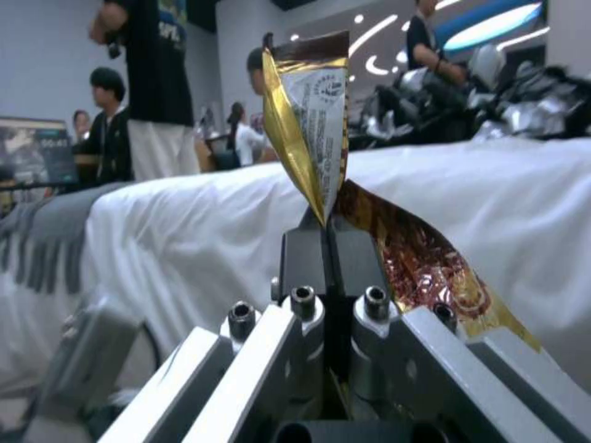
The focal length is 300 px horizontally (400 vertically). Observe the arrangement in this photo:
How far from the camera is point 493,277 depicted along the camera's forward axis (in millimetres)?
251

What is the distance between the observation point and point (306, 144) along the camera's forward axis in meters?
0.13

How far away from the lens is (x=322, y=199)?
0.12 m

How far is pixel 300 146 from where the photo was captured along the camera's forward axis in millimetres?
127

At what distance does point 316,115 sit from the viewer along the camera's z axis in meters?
0.13

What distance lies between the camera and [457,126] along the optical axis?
82.9 centimetres

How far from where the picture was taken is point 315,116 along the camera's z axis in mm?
128

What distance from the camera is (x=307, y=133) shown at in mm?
127

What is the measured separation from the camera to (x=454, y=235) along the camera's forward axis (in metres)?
0.28
